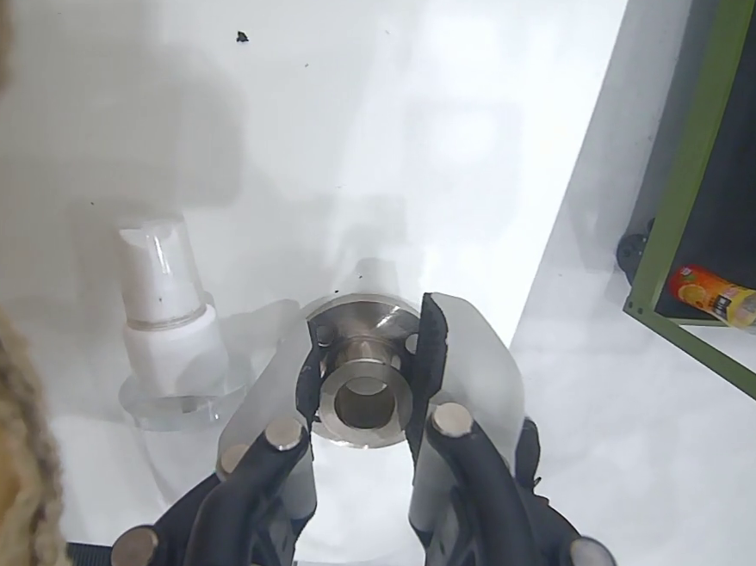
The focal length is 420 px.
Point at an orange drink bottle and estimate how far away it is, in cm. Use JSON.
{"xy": [734, 304], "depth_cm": 58.9}
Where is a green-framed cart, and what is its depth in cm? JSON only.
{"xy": [699, 150], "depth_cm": 57.5}
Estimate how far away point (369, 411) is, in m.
0.122
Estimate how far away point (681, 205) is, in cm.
61.1
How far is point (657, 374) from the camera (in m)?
0.922
